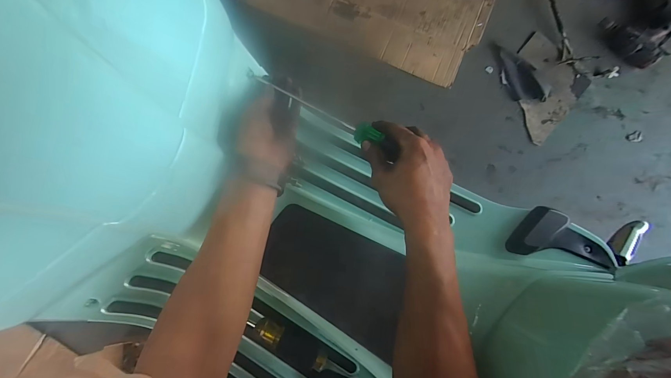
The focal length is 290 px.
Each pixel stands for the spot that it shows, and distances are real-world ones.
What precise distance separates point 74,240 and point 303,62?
77.1 cm

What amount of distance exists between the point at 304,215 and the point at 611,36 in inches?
49.92

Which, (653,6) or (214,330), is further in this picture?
(653,6)

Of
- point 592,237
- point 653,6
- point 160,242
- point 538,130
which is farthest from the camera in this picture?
point 653,6

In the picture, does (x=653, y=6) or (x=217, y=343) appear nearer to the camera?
(x=217, y=343)

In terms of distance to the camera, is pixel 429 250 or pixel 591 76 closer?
pixel 429 250

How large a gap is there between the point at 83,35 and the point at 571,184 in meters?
1.13

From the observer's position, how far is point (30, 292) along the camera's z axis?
26.1 cm

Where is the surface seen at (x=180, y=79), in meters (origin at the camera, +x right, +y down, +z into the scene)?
(-0.150, -0.107, 0.278)

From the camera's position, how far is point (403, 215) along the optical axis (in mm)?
307

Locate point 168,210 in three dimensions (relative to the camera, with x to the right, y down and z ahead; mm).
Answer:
(-184, 23, 315)

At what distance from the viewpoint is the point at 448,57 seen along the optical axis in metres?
0.92

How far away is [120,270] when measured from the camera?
0.37m

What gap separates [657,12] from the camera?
105.0 cm

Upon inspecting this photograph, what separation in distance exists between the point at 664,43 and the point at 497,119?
69.6 centimetres

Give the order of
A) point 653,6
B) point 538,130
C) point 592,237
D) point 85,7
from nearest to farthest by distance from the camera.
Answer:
1. point 85,7
2. point 592,237
3. point 538,130
4. point 653,6

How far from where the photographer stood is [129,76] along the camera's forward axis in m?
0.23

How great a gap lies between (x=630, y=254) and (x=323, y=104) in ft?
2.58

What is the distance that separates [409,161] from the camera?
1.025 ft

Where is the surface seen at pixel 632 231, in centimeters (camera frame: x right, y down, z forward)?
(52.2, 7.5, 50.3)

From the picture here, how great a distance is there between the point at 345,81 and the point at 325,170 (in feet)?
1.70

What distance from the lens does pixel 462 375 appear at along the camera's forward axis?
271 mm

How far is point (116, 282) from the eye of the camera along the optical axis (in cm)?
36.7
